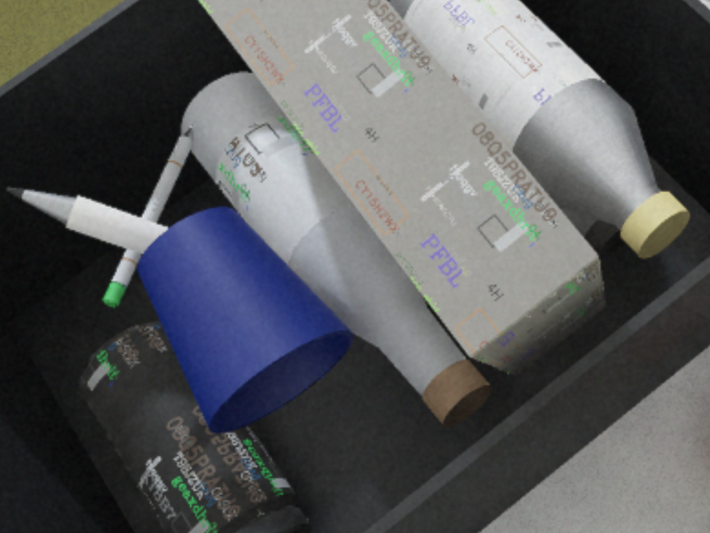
distance from the jar near (192, 466) to the pen near (150, 214)? No need to be exact. Answer: 13 centimeters
Given the spot at pixel (72, 373) and the spot at pixel (444, 225), return the one closer to the camera. Answer: The spot at pixel (444, 225)
Between the spot at pixel (349, 442) and the spot at pixel (249, 17), which is at greater depth? Answer: The spot at pixel (349, 442)
For this image, determine the depth of the jar near (192, 466). No need to be exact. Answer: 51 centimeters
what's the gap in depth from the spot at pixel (480, 218) to the pen near (150, 214)
No need to be exact. Answer: 16 centimeters
Estimate, in the real 3D scene, the distance from the spot at pixel (480, 218) to the spot at pixel (72, 373). No need to be exact. Answer: 36 centimeters
